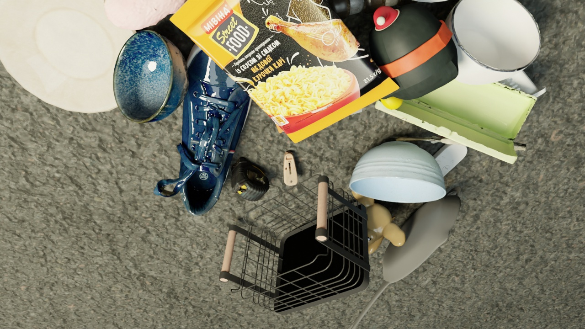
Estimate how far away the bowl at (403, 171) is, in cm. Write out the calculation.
Edges: (349, 183), (444, 182)
Actual size ~ 15.5 cm
Size in the image = sqrt((444 - 349)**2 + (183 - 182)**2) = 95 px
Focal length ~ 420 px
Depth = focal length * actual size / size in the image = 420 * 15.5 / 95 = 68.5 cm
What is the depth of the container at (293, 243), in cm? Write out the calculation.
Edges: (219, 274), (370, 273)
Actual size ~ 25.6 cm
Size in the image = sqrt((370 - 219)**2 + (274 - 273)**2) = 151 px
Depth = focal length * actual size / size in the image = 420 * 25.6 / 151 = 71.2 cm
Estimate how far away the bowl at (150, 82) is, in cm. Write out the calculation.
Edges: (149, 30), (149, 122)
Actual size ~ 11.8 cm
Size in the image = 122 - 30 = 92 px
Depth = focal length * actual size / size in the image = 420 * 11.8 / 92 = 53.9 cm
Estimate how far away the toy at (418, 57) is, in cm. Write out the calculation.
Edges: (413, 4), (413, 99)
Actual size ~ 11.1 cm
Size in the image = 99 - 4 = 95 px
Depth = focal length * actual size / size in the image = 420 * 11.1 / 95 = 49.1 cm
